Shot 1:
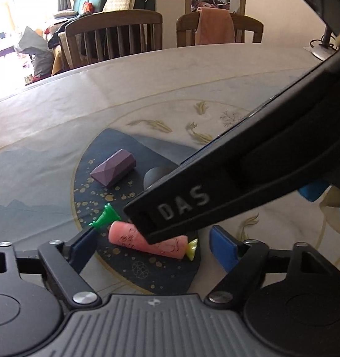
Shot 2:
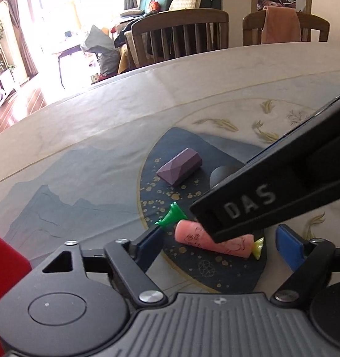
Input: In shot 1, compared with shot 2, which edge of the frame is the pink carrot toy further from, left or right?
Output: right
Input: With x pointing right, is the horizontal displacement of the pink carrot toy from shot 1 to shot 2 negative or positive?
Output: positive
